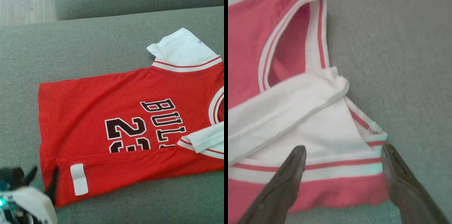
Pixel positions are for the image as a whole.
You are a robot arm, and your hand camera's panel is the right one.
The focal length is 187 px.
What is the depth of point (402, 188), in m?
0.08
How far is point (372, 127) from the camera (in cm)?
13.6
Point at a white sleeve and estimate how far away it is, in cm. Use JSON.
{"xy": [260, 124], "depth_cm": 14.0}
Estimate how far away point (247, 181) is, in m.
0.14
